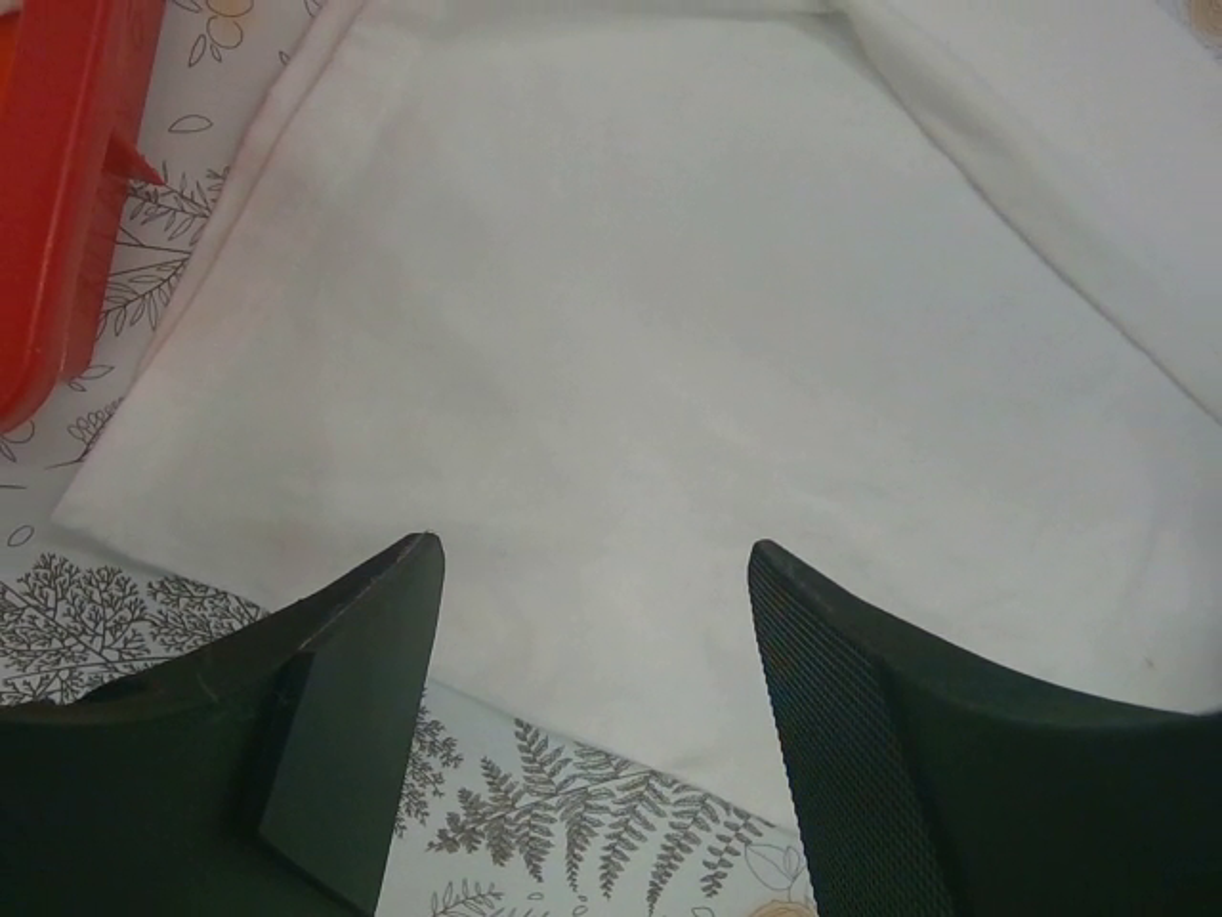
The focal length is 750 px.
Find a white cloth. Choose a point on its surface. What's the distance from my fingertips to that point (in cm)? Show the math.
Where the fingertips would meet: at (589, 556), depth ≈ 14.9 cm
White cloth: at (608, 300), depth ≈ 24.7 cm
Forward = object depth − fingertip depth = 24.7 − 14.9 = 9.8 cm
Right of the fingertips ≈ 0.5 cm
Down from the fingertips ≈ -7.2 cm
Distance = √(forward² + right² + down²) = √(9.8² + 0.5² + (-7.2)²) = 12.2 cm
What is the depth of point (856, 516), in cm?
27.1
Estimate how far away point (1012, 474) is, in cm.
28.8
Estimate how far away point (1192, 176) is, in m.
0.31
